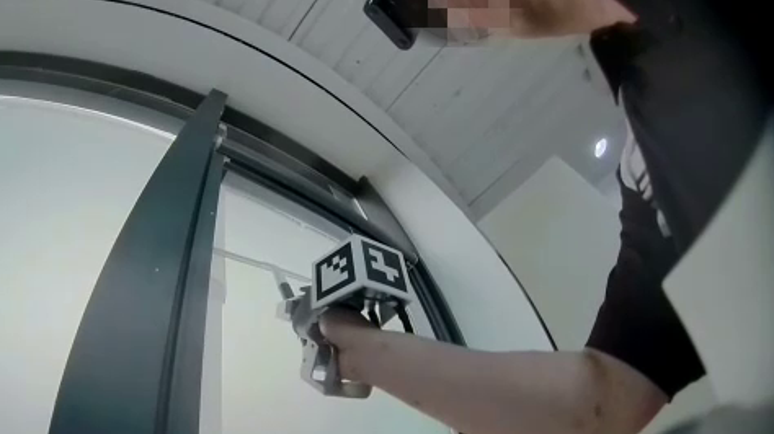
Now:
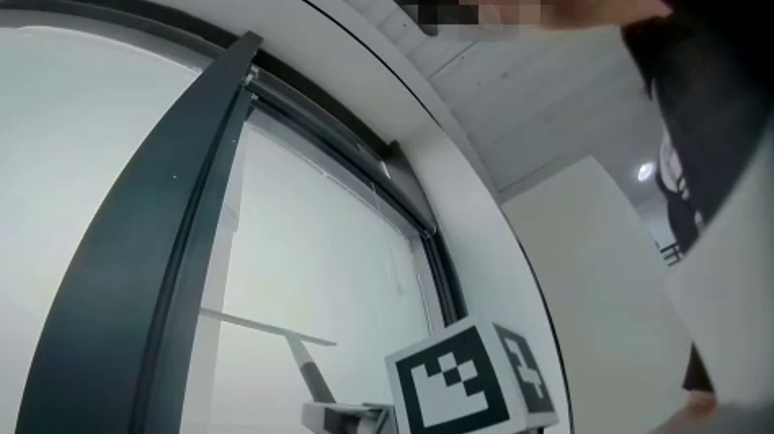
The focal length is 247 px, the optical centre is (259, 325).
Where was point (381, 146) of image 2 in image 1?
[351, 183]
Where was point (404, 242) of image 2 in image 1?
hidden
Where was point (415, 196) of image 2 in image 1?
[391, 229]
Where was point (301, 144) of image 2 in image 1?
[275, 197]
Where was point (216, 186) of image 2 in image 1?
[198, 263]
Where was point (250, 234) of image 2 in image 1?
[237, 300]
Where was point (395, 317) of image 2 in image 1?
hidden
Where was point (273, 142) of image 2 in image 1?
[249, 200]
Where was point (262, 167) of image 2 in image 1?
[240, 226]
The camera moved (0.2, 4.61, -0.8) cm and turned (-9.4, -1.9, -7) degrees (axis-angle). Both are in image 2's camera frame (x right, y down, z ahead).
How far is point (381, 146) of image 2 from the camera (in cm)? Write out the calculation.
In image 1: (351, 183)
Lens distortion: too large to triangulate
Estimated depth ≈ 111.3 cm
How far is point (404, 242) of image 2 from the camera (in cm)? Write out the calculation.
In image 1: hidden, so can't triangulate
Estimated depth ≈ 82.9 cm
